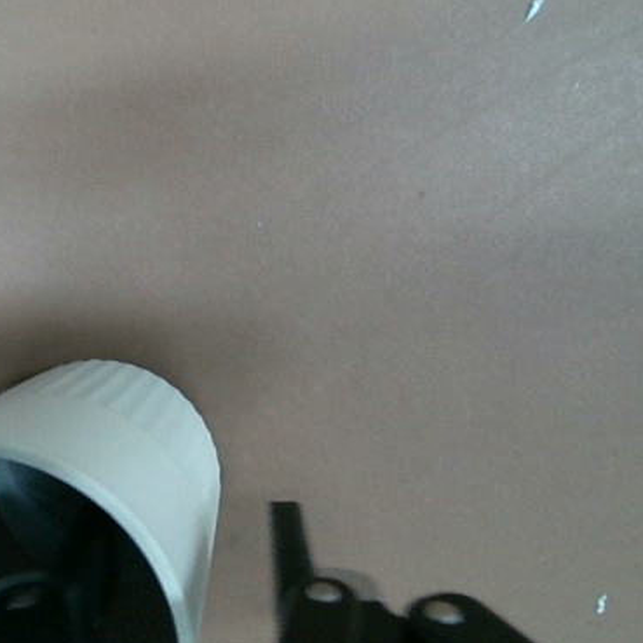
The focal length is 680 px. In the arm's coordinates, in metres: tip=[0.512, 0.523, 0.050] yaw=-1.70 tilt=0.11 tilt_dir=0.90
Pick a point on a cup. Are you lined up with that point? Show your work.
Cup: pixel (110, 448)
Going straight down, the gripper lands at: (200, 509)
Gap right in the image ≈ -0.013 m
Gap up in the image ≈ 0.029 m
Image right, in the arm's axes = (cos(yaw), sin(yaw)) = (cos(-1.70), sin(-1.70)) = (-0.129, -0.992)
Image up, in the arm's axes = (-sin(yaw), cos(yaw)) = (0.992, -0.129)
Move = gap right · image right + gap up · image up = -0.013 · (-0.129, -0.992) + 0.029 · (0.992, -0.129) = (0.030, 0.009) m
Goal = tip + move = (0.512, 0.523) + (0.030, 0.009) = (0.542, 0.532) m
Length of the move = √(0.030² + 0.009²) = 0.031 m
Lined up (within 0.02 m)? 0.031 ≥ 0.02, so no
